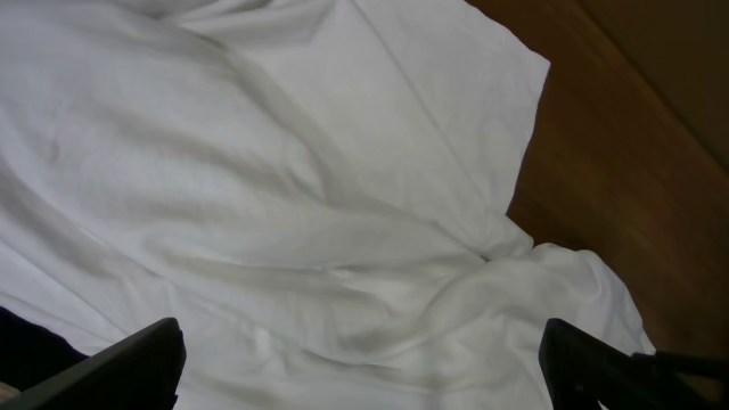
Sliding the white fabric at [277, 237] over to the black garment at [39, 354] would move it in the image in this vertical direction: down.
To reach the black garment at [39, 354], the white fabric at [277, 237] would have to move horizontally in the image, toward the left.
